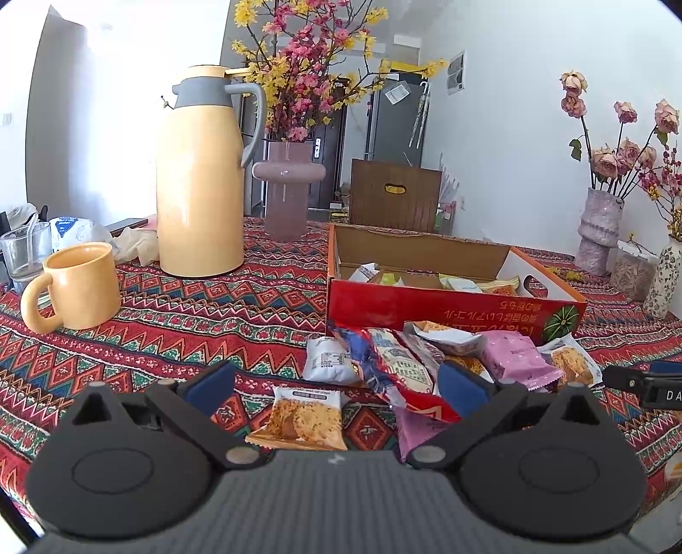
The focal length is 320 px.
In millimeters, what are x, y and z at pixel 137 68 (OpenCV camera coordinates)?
(-1939, -2105, 2108)

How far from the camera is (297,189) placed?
61.2cm

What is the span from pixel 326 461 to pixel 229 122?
0.447 metres

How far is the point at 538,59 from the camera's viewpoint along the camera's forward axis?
1.004m

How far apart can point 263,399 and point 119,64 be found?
3629 mm

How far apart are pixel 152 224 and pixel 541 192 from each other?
1.460 metres

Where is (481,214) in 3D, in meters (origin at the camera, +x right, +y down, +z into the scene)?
(0.868, -0.420, 1.751)

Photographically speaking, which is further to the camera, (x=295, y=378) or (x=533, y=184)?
(x=533, y=184)

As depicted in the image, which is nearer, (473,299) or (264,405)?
(264,405)

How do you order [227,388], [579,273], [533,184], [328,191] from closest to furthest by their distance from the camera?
[227,388]
[579,273]
[533,184]
[328,191]

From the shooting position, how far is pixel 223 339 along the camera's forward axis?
0.299m

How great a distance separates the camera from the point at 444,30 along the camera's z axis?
2138 mm

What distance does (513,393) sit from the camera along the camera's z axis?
0.081 metres

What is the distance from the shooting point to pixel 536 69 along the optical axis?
1044mm

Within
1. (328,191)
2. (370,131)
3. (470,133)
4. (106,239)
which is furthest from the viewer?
(328,191)

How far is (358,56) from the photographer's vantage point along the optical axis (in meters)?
3.727

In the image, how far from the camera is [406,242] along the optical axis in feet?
1.670

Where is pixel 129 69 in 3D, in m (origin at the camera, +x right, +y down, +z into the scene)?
(-2.045, -2.125, 2.098)

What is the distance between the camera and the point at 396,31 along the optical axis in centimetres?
292.9

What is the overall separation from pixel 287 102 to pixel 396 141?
110.65 inches

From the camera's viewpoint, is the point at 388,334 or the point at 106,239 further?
the point at 106,239

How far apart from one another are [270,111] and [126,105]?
9.711ft

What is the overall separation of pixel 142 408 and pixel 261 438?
0.390 feet
